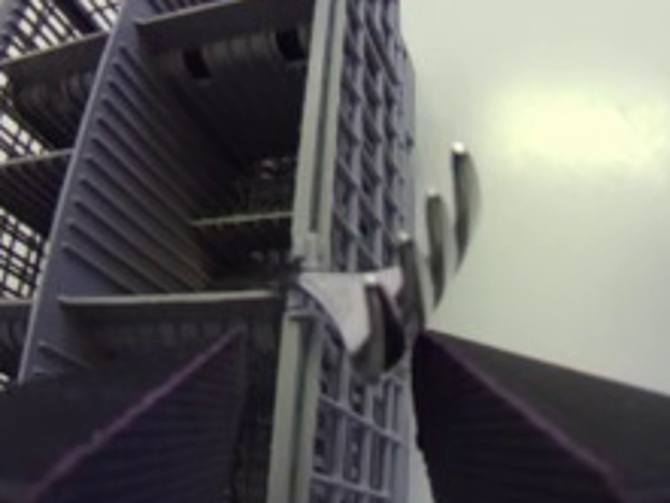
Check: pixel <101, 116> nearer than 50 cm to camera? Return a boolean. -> True
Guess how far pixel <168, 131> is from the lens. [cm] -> 23.3 cm.
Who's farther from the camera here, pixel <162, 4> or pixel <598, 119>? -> Pixel <598, 119>.
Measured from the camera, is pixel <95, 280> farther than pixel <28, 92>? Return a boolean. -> False
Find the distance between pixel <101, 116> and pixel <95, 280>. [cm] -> 5.0 cm.
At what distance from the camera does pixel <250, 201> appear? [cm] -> 27.8 cm.
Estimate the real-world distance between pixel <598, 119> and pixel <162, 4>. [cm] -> 18.1 cm.
